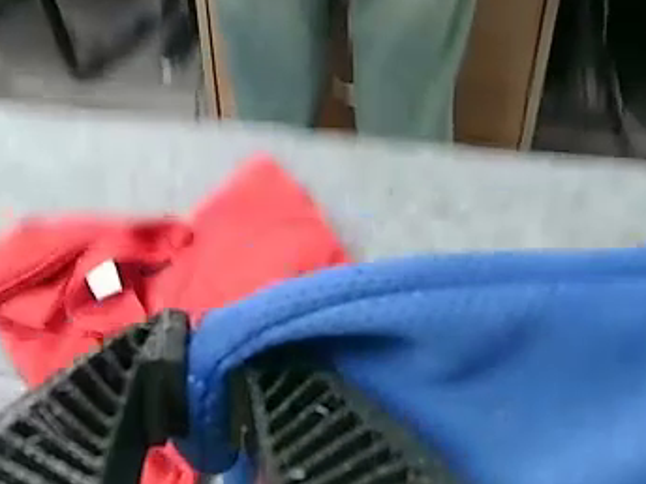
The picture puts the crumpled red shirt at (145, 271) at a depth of 478 millimetres.
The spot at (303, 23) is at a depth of 982 millimetres.
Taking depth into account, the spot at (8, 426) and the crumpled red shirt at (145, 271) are 386 millimetres apart.
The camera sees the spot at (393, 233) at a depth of 520 millimetres.
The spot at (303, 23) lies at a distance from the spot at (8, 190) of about 526 millimetres.
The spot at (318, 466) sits 96 millimetres from the camera.
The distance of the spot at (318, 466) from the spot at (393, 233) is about 427 millimetres.
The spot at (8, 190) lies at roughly 541 millimetres from the camera.
